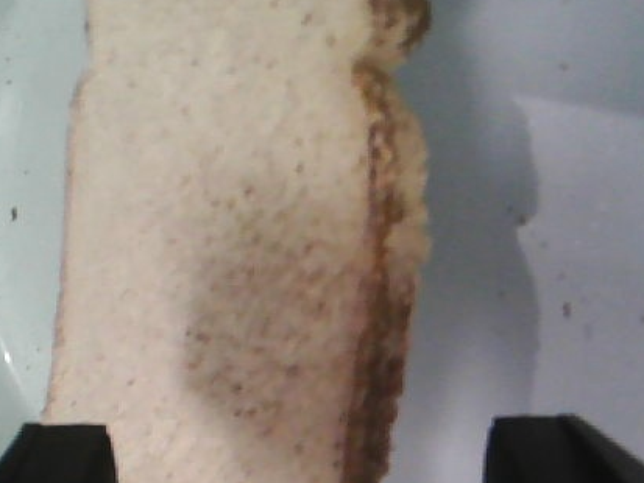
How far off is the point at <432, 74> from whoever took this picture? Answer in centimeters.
13.6 cm

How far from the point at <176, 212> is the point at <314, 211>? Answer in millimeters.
38 mm

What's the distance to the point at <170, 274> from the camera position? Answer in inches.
6.1 in

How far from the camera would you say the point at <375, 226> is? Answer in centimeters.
11.9 cm

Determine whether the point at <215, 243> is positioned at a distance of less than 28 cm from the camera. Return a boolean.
true

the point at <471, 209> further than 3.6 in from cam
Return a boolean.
true

